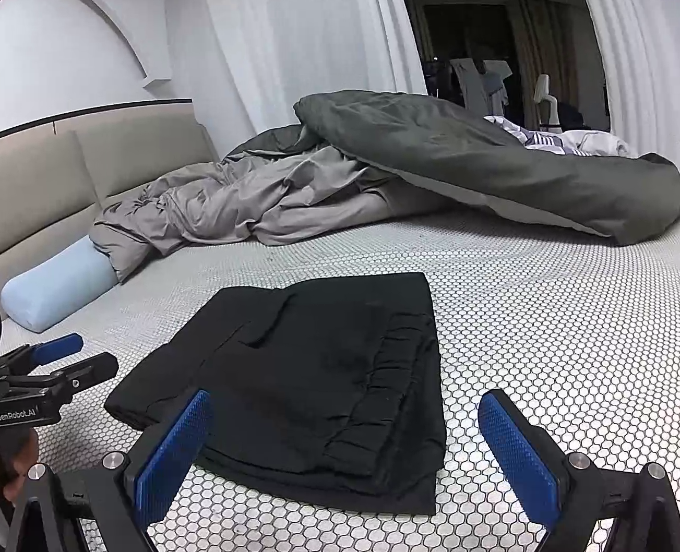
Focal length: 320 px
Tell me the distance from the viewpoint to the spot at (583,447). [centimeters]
16.9 cm

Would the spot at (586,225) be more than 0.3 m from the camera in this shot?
yes

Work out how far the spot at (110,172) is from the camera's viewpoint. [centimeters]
106.9 cm

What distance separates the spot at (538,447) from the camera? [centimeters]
6.8 cm

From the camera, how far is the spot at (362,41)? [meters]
1.495 m

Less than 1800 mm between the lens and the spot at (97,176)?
yes

